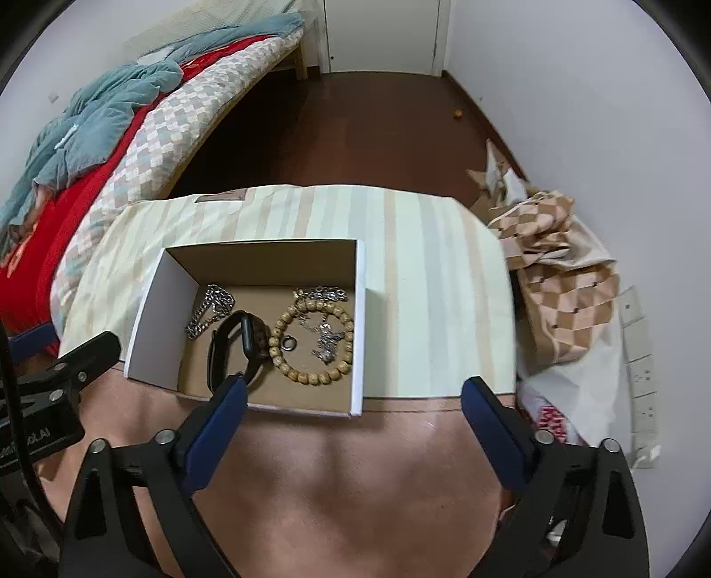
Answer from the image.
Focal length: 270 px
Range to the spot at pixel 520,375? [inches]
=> Approx. 22.8 inches.
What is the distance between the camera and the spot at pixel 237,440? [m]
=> Approx. 0.199 meters.
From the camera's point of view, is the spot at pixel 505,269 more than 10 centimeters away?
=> Yes.
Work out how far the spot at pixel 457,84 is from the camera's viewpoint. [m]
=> Approx. 1.350 meters.
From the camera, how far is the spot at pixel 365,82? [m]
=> Approx. 1.444 meters.
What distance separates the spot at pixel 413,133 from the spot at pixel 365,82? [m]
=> Approx. 0.803 meters.
